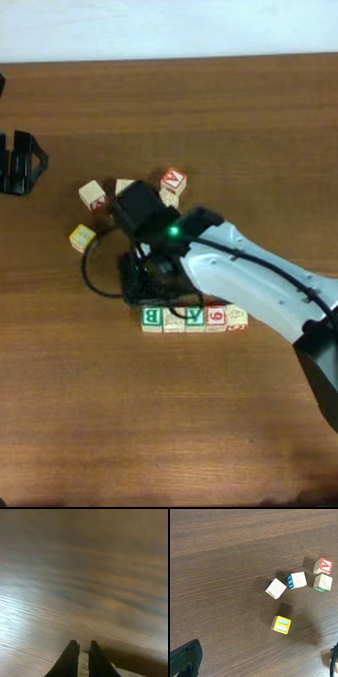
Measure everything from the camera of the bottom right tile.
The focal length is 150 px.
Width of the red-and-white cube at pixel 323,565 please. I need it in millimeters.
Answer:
39 mm.
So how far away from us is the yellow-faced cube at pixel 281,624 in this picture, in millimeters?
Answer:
306 mm.
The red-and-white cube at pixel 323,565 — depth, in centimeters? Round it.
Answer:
35 cm.
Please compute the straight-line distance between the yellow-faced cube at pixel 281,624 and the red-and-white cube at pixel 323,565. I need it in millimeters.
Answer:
166 mm.
